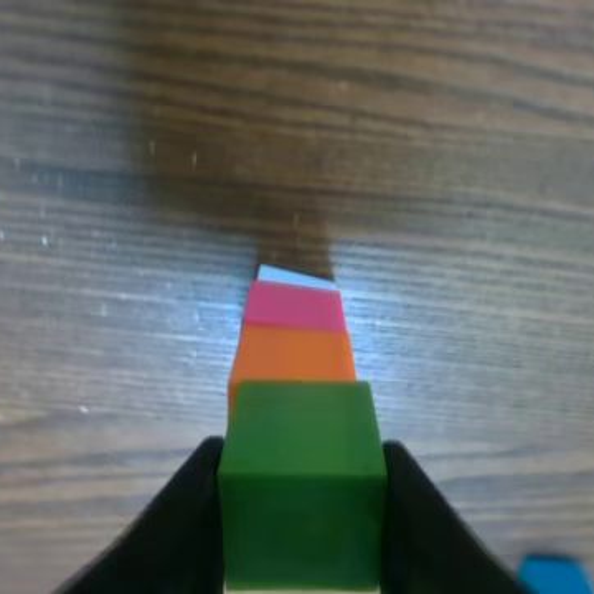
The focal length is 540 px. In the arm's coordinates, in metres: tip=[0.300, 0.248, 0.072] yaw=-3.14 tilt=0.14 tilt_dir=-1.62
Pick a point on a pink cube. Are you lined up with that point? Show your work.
Pink cube: at (294, 306)
Spot straight below the gripper: (301, 468)
Offset right in the image ≈ -0.002 m
Offset up in the image ≈ 0.008 m
Image right, in the arm's axes = (cos(yaw), sin(yaw)) = (cos(-3.14), sin(-3.14)) = (-1.000, -0.002)
Image up, in the arm's axes = (-sin(yaw), cos(yaw)) = (0.002, -1.000)
Move = offset right × image right + offset up × image up = -0.002 × (-1.000, -0.002) + 0.008 × (0.002, -1.000) = (0.002, -0.008) m
Goal = tip + move = (0.300, 0.248) + (0.002, -0.008) = (0.302, 0.240) m
Length of the move = √(0.002² + (-0.008)²) = 0.008 m
Lined up (within 0.02 m)? 0.008 < 0.02, so yes
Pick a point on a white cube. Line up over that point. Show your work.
White cube: at (289, 274)
Spot straight below the gripper: (301, 468)
Offset right in the image ≈ -0.004 m
Offset up in the image ≈ 0.010 m
Image right, in the arm's axes = (cos(yaw), sin(yaw)) = (cos(-3.14), sin(-3.14)) = (-1.000, -0.002)
Image up, in the arm's axes = (-sin(yaw), cos(yaw)) = (0.002, -1.000)
Move = offset right × image right + offset up × image up = -0.004 × (-1.000, -0.002) + 0.010 × (0.002, -1.000) = (0.004, -0.010) m
Goal = tip + move = (0.300, 0.248) + (0.004, -0.010) = (0.304, 0.238) m
Length of the move = √(0.004² + (-0.010)²) = 0.011 m
Lined up before moving (within 0.02 m)? 0.011 < 0.02, so yes
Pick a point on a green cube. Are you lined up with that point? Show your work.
Green cube: at (299, 436)
Spot straight below the gripper: (301, 468)
Offset right in the image ≈ 0.000 m
Offset up in the image ≈ 0.011 m
Image right, in the arm's axes = (cos(yaw), sin(yaw)) = (cos(-3.14), sin(-3.14)) = (-1.000, -0.002)
Image up, in the arm's axes = (-sin(yaw), cos(yaw)) = (0.002, -1.000)
Move = offset right × image right + offset up × image up = 0.000 × (-1.000, -0.002) + 0.011 × (0.002, -1.000) = (0.000, -0.011) m
Goal = tip + move = (0.300, 0.248) + (0.000, -0.011) = (0.300, 0.237) m
Length of the move = √(0.000² + (-0.011)²) = 0.011 m
Lined up (within 0.02 m)? 0.011 < 0.02, so yes
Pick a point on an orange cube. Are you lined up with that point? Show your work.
Orange cube: at (294, 353)
Spot straight below the gripper: (301, 468)
Offset right in the image ≈ -0.002 m
Offset up in the image ≈ 0.007 m
Image right, in the arm's axes = (cos(yaw), sin(yaw)) = (cos(-3.14), sin(-3.14)) = (-1.000, -0.002)
Image up, in the arm's axes = (-sin(yaw), cos(yaw)) = (0.002, -1.000)
Move = offset right × image right + offset up × image up = -0.002 × (-1.000, -0.002) + 0.007 × (0.002, -1.000) = (0.002, -0.007) m
Goal = tip + move = (0.300, 0.248) + (0.002, -0.007) = (0.302, 0.241) m
Length of the move = √(0.002² + (-0.007)²) = 0.007 m
Lined up (within 0.02 m)? 0.007 < 0.02, so yes
